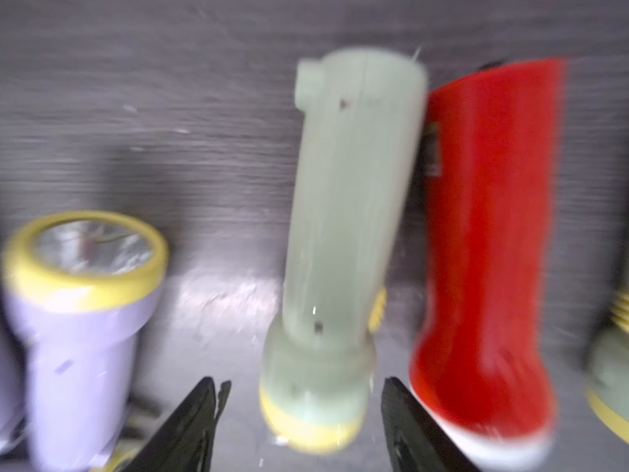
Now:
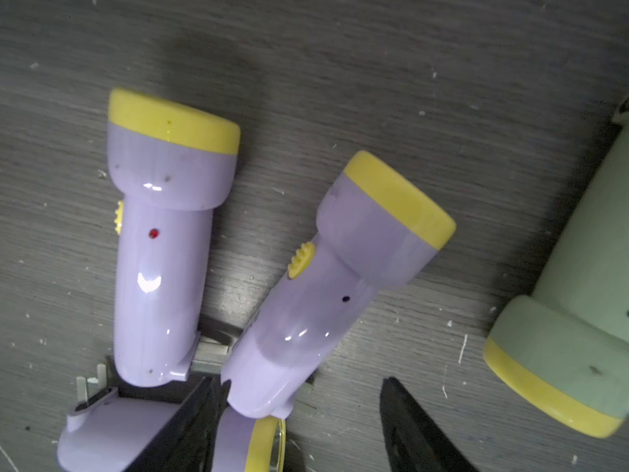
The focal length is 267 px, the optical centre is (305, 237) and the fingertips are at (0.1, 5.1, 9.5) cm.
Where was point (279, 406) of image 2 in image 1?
[96, 456]
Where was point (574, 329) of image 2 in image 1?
[282, 349]
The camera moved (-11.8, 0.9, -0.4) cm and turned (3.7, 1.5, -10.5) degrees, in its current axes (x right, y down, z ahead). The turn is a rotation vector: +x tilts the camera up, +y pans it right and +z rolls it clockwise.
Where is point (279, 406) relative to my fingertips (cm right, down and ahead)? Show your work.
Same point in image 1: (96, 456)
Lens distortion: small
Corrected for the turn = (96, 456) rotated by (-3.7, -1.5, 10.5) degrees = (31, 445)
Shift in x = 31 - 279 = -248 px
Pixels from centre = 31 - 305 = -274 px
Depth = (focal length * move right - pixels from centre * move ahead) / shift = (267 * (-11.8) - (-274) * (-0.4)) / (-248) = (-3150.6 - 109.6) / (-248) = -3260.2 / (-248) = 13.1 cm
Right of the camera: about -1.3 cm
Down from the camera: about 7.7 cm
From the fingertips = (right, down, depth) - fingertips = (-1.3, 7.7, 13.1) - (0.1, 5.1, 9.5) = (-1.4, 2.6, 3.6) cm
If I closed now, would that point be between the fingertips? no
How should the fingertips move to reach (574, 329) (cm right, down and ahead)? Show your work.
Same point in image 1: (282, 349)
Lens distortion: small
Corrected for the turn = (282, 349) rotated by (-3.7, -1.5, 10.5) degrees = (252, 363)
Shift in x = 252 - 574 = -322 px
Pixels from centre = 252 - 305 = -53 px
Depth = (focal length * move right - pixels from centre * move ahead) / shift = (267 * (-11.8) - (-53) * (-0.4)) / (-322) = (-3150.6 - 21.2) / (-322) = -3171.8 / (-322) = 9.9 cm
Right of the camera: about 10.1 cm
Down from the camera: about 3.2 cm
From the fingertips = (right, down, depth) - fingertips = (10.1, 3.2, 9.9) - (0.1, 5.1, 9.5) = (10.0, -1.9, 0.4) cm
If I closed now, would that point be between the fingertips? no
